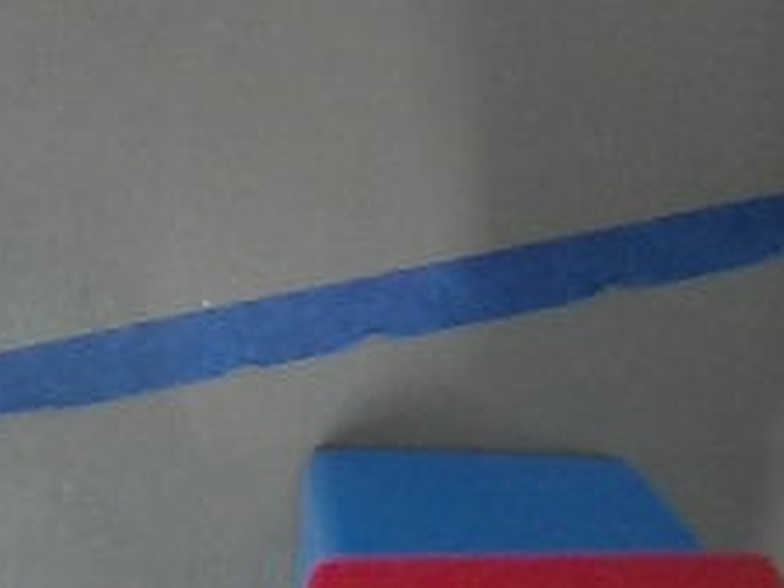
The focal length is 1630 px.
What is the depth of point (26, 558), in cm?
23.0
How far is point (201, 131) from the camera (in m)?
0.220
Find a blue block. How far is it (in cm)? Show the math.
Position in the image: (376, 502)
Edges: (301, 517), (650, 488)
Size in the image = sqrt((650 - 301)^2 + (517 - 488)^2) = 350 px
True size ≈ 5.0 cm
Distance from the camera = focal length * true size / size in the image = 1630 * 5.0 / 350 = 23.3 cm
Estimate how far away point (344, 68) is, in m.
0.221
